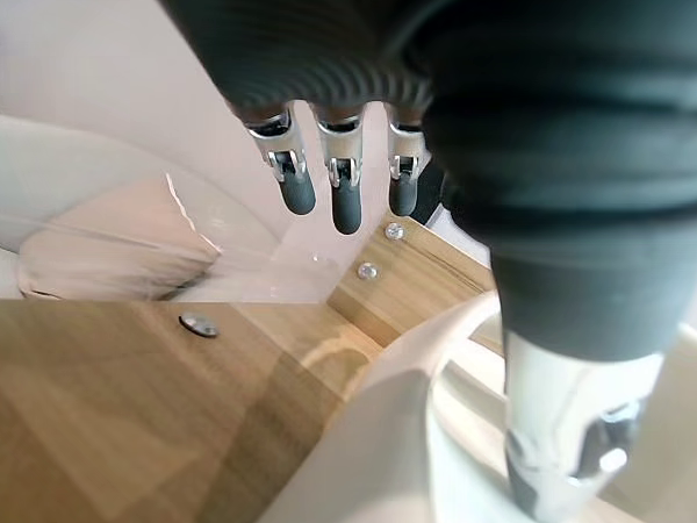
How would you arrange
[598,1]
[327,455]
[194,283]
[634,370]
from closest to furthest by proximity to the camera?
[598,1] < [634,370] < [327,455] < [194,283]

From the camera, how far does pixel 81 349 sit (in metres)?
0.074

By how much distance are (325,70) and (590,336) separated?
6.6cm

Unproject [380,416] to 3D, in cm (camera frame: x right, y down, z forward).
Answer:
(0.9, 4.3, 9.7)

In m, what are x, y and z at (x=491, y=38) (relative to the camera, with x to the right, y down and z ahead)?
(0.018, -0.028, 0.044)

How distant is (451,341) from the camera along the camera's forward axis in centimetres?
13.7

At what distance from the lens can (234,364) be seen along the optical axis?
0.094 metres

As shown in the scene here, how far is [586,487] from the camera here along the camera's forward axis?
0.081 meters

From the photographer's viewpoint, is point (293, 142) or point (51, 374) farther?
point (293, 142)

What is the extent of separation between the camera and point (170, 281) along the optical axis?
2.203 feet

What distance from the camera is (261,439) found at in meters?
0.075

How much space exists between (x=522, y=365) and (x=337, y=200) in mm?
104

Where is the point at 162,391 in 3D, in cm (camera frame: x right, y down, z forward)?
(-3.8, 2.6, 7.3)

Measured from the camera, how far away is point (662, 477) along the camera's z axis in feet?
0.430

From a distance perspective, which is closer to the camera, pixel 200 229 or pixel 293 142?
pixel 293 142

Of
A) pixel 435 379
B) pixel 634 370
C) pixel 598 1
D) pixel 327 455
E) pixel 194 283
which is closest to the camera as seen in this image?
pixel 598 1

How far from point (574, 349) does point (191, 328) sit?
9.3 centimetres

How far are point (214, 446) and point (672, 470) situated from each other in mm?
173

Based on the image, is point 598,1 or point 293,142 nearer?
point 598,1

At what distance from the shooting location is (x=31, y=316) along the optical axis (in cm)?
7.8

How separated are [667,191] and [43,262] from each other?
2.877 ft

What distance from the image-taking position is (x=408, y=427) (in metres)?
0.091

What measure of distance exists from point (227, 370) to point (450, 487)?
62mm
